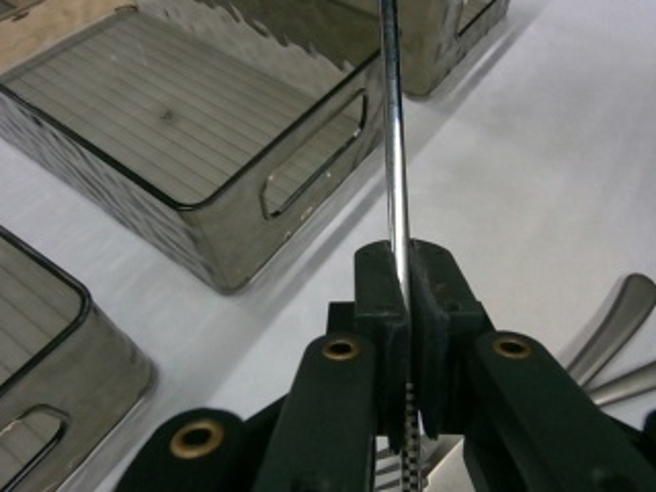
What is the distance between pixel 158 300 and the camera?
0.767 ft

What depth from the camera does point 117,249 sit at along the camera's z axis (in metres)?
0.251

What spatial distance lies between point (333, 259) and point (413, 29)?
0.504 ft

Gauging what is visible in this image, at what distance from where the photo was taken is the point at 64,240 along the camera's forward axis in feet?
0.834

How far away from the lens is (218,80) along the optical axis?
0.324 m

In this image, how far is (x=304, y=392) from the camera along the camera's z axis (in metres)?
0.061

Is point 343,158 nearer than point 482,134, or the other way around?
point 343,158

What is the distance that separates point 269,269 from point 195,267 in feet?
0.125

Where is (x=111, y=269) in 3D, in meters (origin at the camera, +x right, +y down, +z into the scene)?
(-0.114, 0.013, 0.244)

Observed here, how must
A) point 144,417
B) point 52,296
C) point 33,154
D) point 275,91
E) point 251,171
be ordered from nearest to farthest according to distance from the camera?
1. point 251,171
2. point 144,417
3. point 52,296
4. point 33,154
5. point 275,91

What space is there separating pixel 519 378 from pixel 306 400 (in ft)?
0.099

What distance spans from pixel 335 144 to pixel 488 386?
9.53 inches

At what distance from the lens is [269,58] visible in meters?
0.315

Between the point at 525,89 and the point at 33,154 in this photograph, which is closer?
the point at 33,154

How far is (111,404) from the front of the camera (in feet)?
0.616

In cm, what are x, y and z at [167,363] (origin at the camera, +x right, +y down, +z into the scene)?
(-7.6, 5.6, 21.5)

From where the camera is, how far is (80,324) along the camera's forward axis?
148 mm

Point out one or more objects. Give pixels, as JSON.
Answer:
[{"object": "rod", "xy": [392, 124]}]
